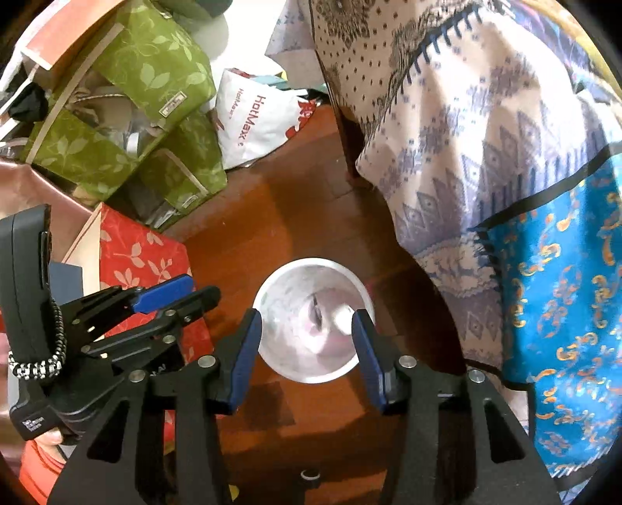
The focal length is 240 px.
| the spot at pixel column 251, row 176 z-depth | 70 cm |
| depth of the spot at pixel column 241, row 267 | 62 cm |
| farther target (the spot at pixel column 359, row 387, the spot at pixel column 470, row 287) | the spot at pixel column 359, row 387 |
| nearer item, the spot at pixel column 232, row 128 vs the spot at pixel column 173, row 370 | the spot at pixel column 173, row 370 |
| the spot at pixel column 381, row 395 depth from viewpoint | 7 cm |
